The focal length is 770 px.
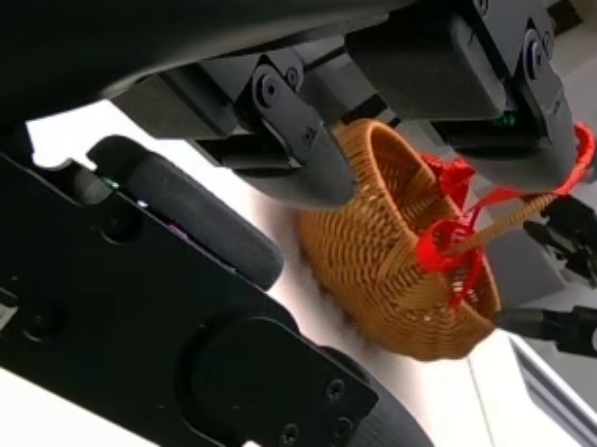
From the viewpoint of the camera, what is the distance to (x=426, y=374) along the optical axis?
61.1cm

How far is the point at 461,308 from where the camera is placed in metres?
0.511

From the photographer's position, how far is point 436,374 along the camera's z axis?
0.632m

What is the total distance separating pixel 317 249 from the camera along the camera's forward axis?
0.532 m

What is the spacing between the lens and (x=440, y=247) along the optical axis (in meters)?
0.493

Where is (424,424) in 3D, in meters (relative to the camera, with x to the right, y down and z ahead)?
(0.092, 0.145, 0.553)

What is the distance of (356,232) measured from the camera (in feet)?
1.652

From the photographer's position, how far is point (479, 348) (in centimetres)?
76.4

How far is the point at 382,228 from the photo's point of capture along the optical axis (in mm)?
496

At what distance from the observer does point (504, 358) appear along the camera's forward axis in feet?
2.729

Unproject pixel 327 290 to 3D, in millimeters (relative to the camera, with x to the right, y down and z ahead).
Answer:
(22, 47, 549)
